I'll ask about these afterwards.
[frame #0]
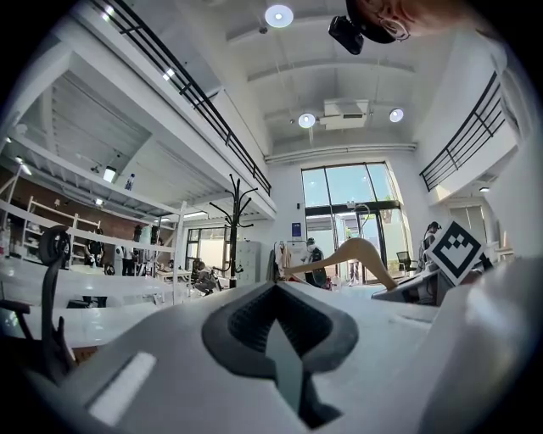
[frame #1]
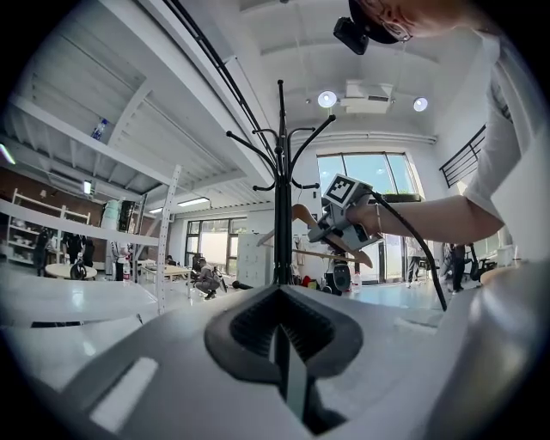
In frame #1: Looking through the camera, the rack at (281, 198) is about 0.38 m away.
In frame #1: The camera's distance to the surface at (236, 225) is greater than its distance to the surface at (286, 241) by 3.94 m.
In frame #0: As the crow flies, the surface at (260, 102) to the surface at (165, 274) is 5.66 m.
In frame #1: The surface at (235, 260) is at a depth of 4.01 m.
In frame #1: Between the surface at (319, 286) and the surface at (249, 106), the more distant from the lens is the surface at (319, 286).
